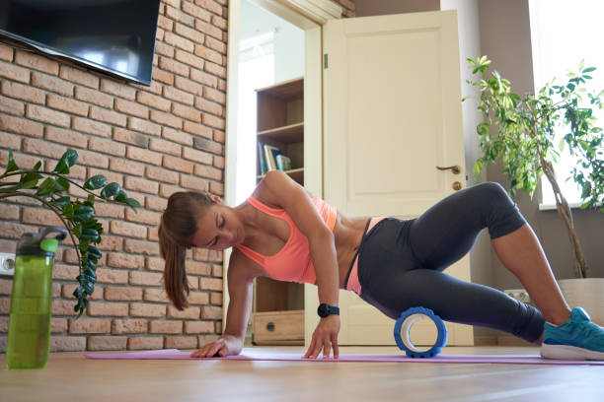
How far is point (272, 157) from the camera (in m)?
4.641
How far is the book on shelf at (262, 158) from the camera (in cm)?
469.9
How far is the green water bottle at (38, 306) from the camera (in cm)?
111.4
